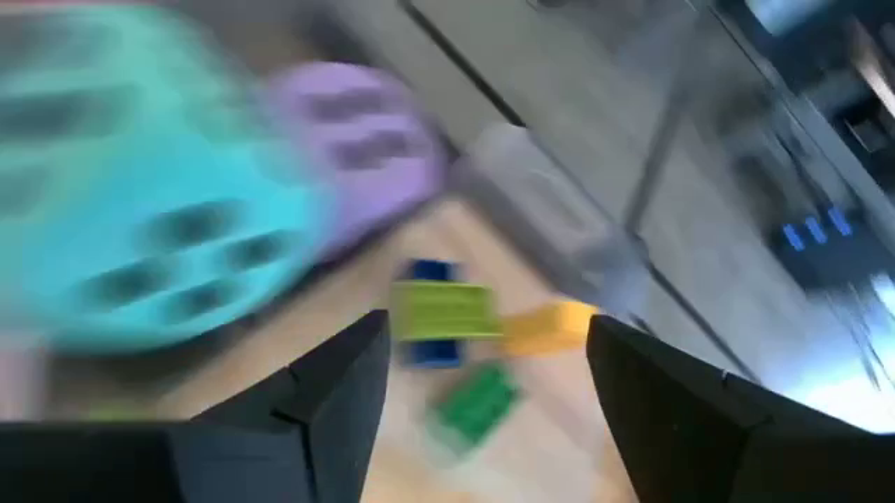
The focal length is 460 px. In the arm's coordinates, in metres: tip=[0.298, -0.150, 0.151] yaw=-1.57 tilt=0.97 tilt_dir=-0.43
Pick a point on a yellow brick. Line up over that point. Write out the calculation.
Yellow brick: at (548, 329)
Where the gripper would land: (301, 415)
Offset right in the image ≈ 0.131 m
Offset up in the image ≈ 0.056 m
Image right, in the arm's axes = (cos(yaw), sin(yaw)) = (cos(-1.57), sin(-1.57)) = (0.001, -1.000)
Image up, in the arm's axes = (-sin(yaw), cos(yaw)) = (1.000, 0.001)
Move = offset right × image right + offset up × image up = 0.131 × (0.001, -1.000) + 0.056 × (1.000, 0.001) = (0.056, -0.131) m
Goal = tip + move = (0.298, -0.150) + (0.056, -0.131) = (0.354, -0.281) m
Distance to move = √(0.056² + (-0.131)²) = 0.142 m
Lined up before moving (within 0.02 m)? 0.142 ≥ 0.02, so no
